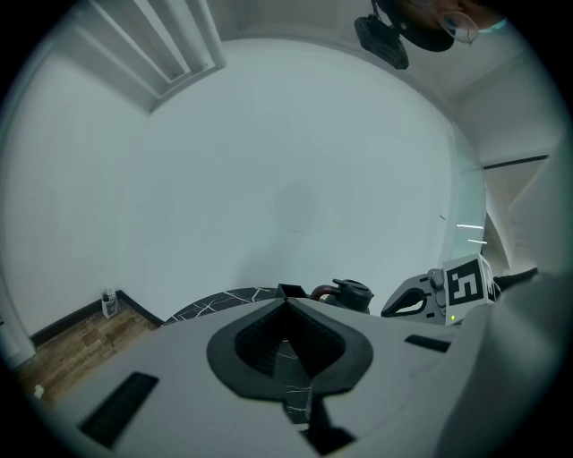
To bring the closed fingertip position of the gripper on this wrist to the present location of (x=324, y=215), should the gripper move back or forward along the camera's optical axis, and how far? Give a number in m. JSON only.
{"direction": "forward", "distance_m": 0.531}

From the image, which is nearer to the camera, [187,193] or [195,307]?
[195,307]

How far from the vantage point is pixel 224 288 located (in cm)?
66.1

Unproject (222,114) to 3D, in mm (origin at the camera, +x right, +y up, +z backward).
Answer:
(-365, 665, -587)

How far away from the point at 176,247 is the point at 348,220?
3.106ft

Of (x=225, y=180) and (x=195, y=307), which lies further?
(x=225, y=180)

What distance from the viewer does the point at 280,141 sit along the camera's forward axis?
60.9 cm

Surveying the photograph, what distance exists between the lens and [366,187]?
0.63 m

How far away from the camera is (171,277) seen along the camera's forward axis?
65.3 centimetres

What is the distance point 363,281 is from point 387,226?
1.092 feet

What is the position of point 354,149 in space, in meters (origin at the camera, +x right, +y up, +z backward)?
(0.367, 0.431, -0.616)

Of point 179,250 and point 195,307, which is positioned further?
point 179,250

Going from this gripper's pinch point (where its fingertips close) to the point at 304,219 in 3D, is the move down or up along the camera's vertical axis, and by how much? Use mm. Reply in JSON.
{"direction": "up", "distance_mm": 104}

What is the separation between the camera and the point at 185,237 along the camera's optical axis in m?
0.64

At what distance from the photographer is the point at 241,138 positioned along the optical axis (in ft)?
1.98

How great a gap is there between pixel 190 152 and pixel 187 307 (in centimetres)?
76.6

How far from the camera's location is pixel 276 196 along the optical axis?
63.1 cm

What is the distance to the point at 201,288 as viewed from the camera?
66.0cm

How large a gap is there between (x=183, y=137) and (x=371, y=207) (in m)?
1.14

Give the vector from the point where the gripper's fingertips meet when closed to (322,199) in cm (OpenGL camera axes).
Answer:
(16.8, 20.5, -52.5)

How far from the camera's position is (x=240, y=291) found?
1.726 feet

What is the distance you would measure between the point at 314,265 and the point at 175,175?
91.1 centimetres

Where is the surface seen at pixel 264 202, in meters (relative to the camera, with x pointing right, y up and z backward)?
(-0.105, 0.132, -0.632)

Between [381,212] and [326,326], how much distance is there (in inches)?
30.63

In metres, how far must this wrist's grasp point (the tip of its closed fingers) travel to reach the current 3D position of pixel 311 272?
0.59
